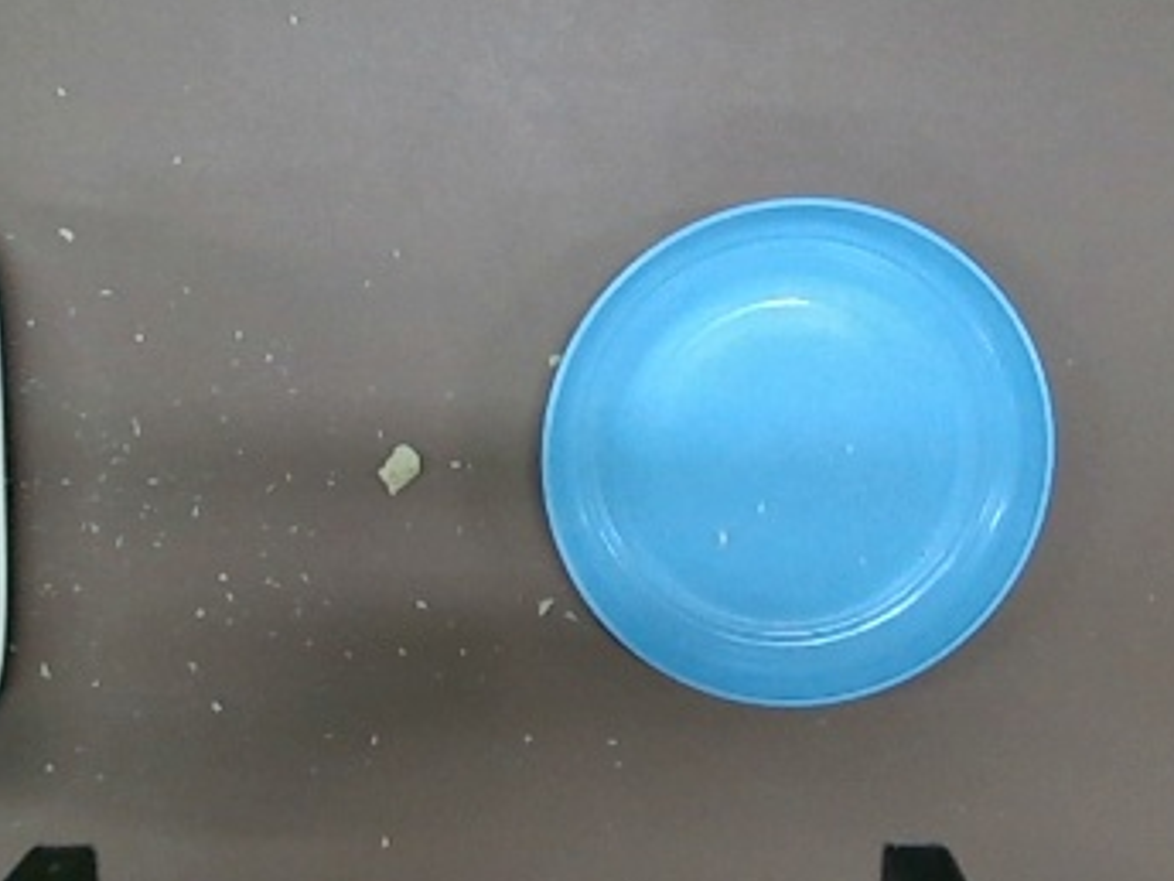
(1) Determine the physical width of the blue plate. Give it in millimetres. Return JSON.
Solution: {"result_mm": 198}
